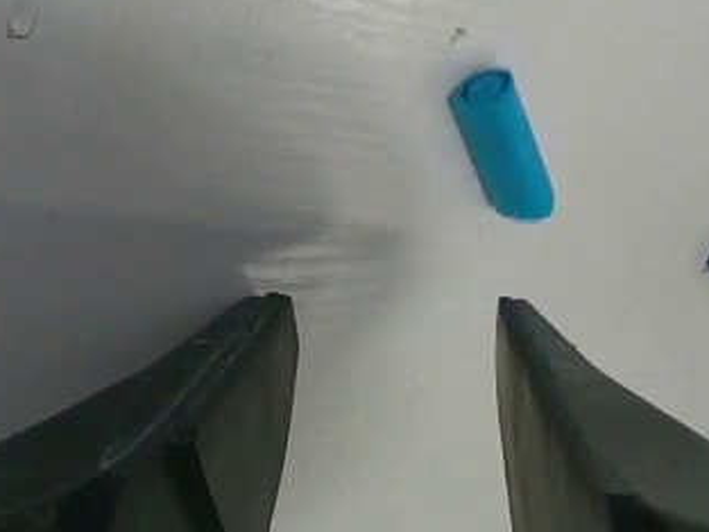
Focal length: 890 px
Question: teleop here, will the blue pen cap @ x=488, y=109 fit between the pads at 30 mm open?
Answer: Yes.

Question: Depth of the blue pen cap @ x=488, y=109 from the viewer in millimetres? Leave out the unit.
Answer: 160

